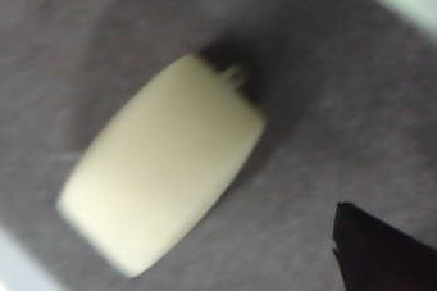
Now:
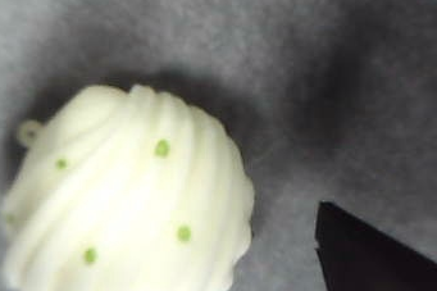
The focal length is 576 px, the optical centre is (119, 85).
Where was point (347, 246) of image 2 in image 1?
on the gripper
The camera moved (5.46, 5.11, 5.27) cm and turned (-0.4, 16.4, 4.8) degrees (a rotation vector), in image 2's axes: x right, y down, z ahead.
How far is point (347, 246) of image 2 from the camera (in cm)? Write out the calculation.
In image 1: it moves with the camera, so can't triangulate
Estimated depth ≈ 10.5 cm
